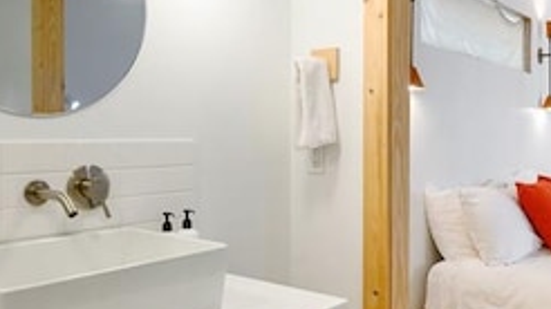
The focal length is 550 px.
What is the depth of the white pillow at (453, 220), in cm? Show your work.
Edges: (437, 188), (458, 260)
True size ~ 37.5 cm
Apparent size = sqrt((458 - 437)**2 + (260 - 188)**2) = 75 px
Depth = focal length * true size / apparent size = 550 * 37.5 / 75 = 275.0 cm
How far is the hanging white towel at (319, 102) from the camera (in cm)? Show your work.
Edges: (315, 57), (317, 149)
True size ~ 31.7 cm
Apparent size = sqrt((317 - 315)**2 + (149 - 57)**2) = 92 px
Depth = focal length * true size / apparent size = 550 * 31.7 / 92 = 189.5 cm
